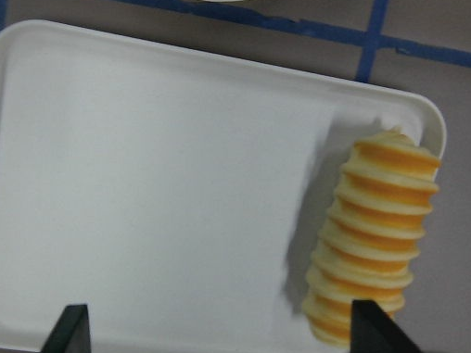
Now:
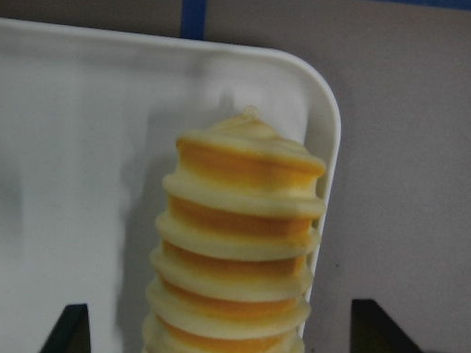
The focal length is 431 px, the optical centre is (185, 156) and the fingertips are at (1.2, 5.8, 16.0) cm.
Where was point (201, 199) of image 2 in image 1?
[378, 178]
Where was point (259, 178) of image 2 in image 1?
[411, 167]
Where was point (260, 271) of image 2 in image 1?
[404, 221]
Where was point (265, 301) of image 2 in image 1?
[406, 239]
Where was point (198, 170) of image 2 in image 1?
[376, 160]
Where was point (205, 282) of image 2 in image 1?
[373, 225]
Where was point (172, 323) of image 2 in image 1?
[346, 251]
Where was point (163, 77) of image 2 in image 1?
[343, 104]
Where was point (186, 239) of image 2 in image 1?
[365, 200]
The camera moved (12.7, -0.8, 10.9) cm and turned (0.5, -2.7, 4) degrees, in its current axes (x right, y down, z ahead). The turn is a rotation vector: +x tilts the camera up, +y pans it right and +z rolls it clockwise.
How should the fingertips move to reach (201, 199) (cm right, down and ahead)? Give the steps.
Match in image 1: (378, 178)
Lens distortion: small
With the camera's turn undone = (378, 178) rotated by (-0.5, 2.7, -4) degrees = (404, 168)
Disparity in x = 404 - 201 = 203 px
Pixels from centre = 404 - 185 = 219 px
Depth = (focal length * move right - pixels from centre * move ahead) / disparity = (431 * 12.7 - 219 * 10.9) / 203 = (5473.7 - 2387.1) / 203 = 3086.6 / 203 = 15.2 cm
Right of the camera = (x - centre x) * depth / focal length = (201 - 185) * 15.2 / 431 = 0.6 cm
Down from the camera = (y - centre y) * depth / focal length = (199 - 156) * 15.2 / 431 = 1.5 cm
From the fingertips = (right, down, depth) - fingertips = (0.6, 1.5, 15.2) - (1.2, 5.8, 16.0) = (-0.6, -4.3, -0.8) cm
Would closing now pinch that exact spot? no
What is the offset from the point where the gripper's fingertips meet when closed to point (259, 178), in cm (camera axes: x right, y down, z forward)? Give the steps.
Match in image 1: (411, 167)
Lens distortion: small
With the camera's turn undone = (411, 167) rotated by (-0.5, 2.7, -4) degrees = (438, 154)
Disparity in x = 438 - 259 = 179 px
Pixels from centre = 438 - 185 = 253 px
Depth = (focal length * move right - pixels from centre * move ahead) / disparity = (431 * 12.7 - 253 * 10.9) / 179 = (5473.7 - 2757.7) / 179 = 2716 / 179 = 15.2 cm
Right of the camera = (x - centre x) * depth / focal length = (259 - 185) * 15.2 / 431 = 2.6 cm
Down from the camera = (y - centre y) * depth / focal length = (178 - 156) * 15.2 / 431 = 0.8 cm
From the fingertips = (right, down, depth) - fingertips = (2.6, 0.8, 15.2) - (1.2, 5.8, 16.0) = (1.4, -5.0, -0.8) cm
Would closing now pinch that exact spot? no
